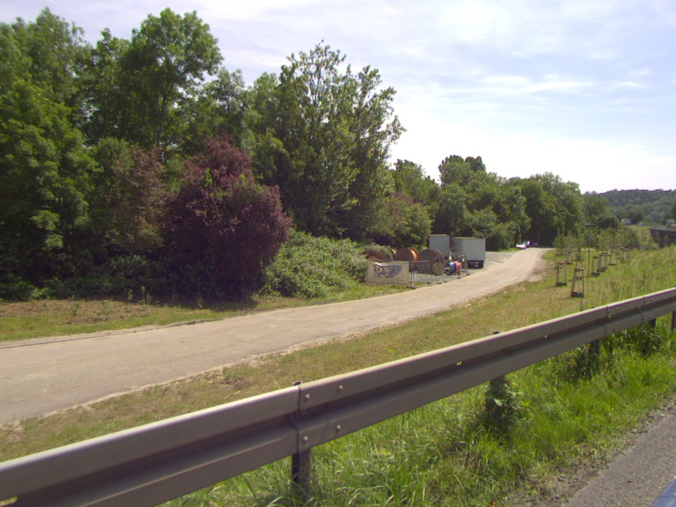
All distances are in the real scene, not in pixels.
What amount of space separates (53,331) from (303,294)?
49.4 feet

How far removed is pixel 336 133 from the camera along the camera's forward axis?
43561 millimetres

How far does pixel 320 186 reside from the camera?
4438 centimetres

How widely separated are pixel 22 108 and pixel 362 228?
3458cm

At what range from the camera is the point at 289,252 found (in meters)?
34.5

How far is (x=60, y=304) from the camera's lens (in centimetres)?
2226

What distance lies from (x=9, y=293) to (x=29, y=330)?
636cm

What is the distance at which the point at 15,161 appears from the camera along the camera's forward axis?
2162cm

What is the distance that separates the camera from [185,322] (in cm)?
2064

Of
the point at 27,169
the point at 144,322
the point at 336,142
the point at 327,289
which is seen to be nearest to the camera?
the point at 144,322

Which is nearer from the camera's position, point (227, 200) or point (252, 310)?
point (252, 310)

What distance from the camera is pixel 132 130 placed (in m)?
46.4

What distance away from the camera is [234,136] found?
32735mm

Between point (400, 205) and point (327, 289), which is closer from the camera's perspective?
point (327, 289)

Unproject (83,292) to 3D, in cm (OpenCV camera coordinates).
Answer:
(-1314, 195, 2491)

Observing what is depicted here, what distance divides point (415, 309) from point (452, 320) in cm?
362

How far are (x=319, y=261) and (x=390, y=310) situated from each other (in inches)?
430

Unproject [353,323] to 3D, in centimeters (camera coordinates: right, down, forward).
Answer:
(66, 298, 2282)

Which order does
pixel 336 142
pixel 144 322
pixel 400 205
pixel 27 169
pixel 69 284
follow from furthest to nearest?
pixel 400 205 > pixel 336 142 > pixel 69 284 > pixel 27 169 > pixel 144 322

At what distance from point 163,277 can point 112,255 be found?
4.16 meters

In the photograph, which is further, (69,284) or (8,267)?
(69,284)

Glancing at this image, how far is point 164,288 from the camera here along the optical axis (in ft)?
87.1

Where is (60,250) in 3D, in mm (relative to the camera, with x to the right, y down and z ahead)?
(-14999, -152, 25909)
